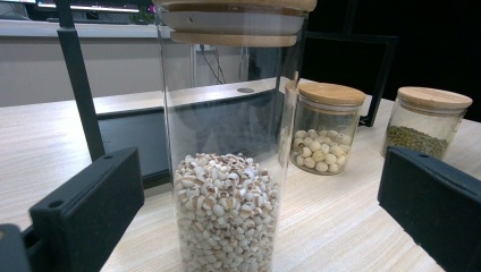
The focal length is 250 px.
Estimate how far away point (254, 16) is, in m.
0.096
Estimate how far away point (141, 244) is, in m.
0.203
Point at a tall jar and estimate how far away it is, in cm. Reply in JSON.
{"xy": [230, 41], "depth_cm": 9.9}
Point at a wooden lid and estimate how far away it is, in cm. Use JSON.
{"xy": [430, 98], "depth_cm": 31.3}
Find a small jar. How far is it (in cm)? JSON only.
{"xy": [329, 102], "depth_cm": 28.7}
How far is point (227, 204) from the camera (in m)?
0.125
